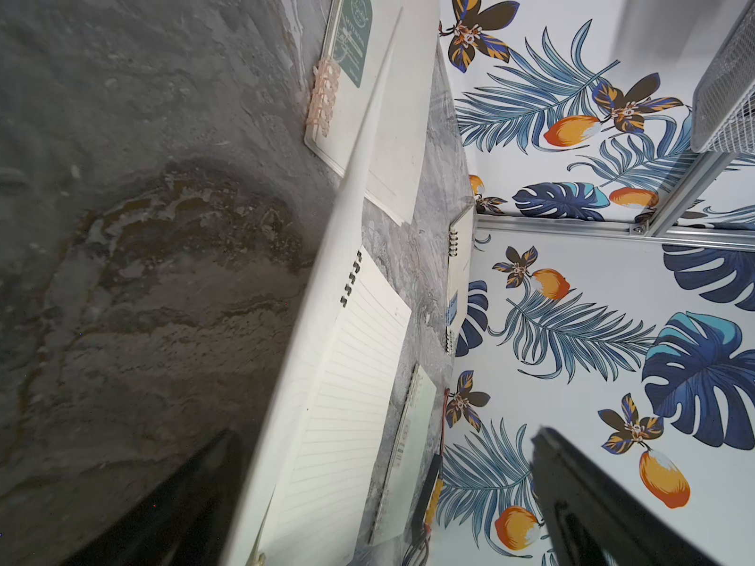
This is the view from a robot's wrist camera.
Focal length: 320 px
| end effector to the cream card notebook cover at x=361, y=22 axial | 23.9 cm |
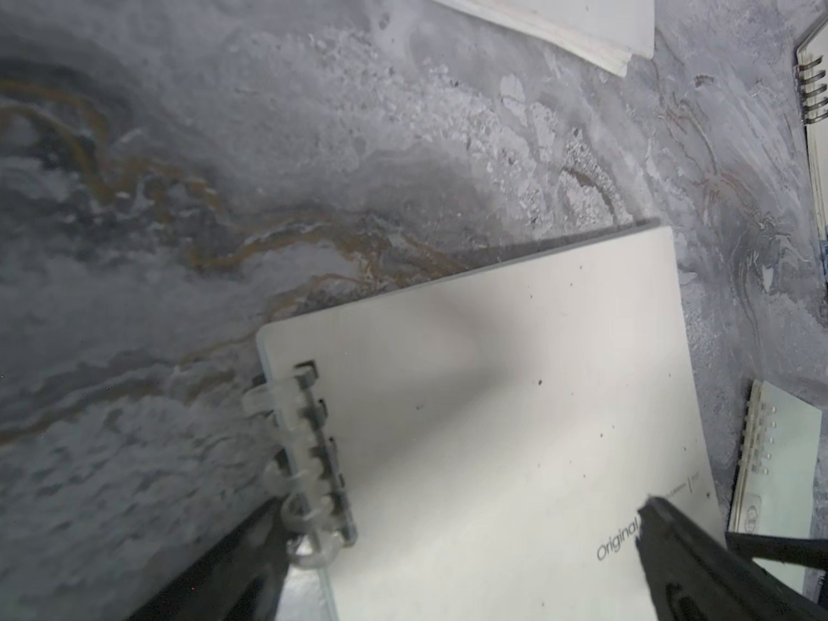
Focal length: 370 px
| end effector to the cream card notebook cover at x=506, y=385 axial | 4.7 cm |
